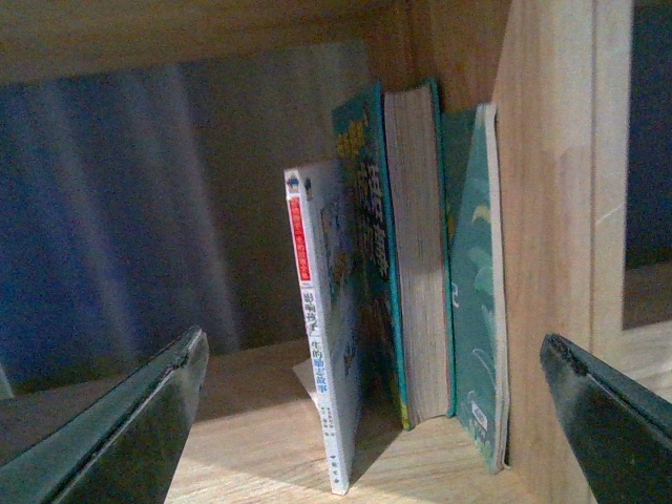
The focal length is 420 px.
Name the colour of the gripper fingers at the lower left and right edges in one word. Black
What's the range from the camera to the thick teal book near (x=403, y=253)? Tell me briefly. 28.7 cm from the camera.
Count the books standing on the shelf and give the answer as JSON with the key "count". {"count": 3}
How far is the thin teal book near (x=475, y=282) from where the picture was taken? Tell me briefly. 25.7 cm or so.
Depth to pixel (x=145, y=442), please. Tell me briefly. The camera is 7.6 cm from pixel (x=145, y=442).
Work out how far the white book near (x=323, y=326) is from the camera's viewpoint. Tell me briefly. It's about 24.3 cm away.
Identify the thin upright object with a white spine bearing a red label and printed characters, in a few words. A thin book
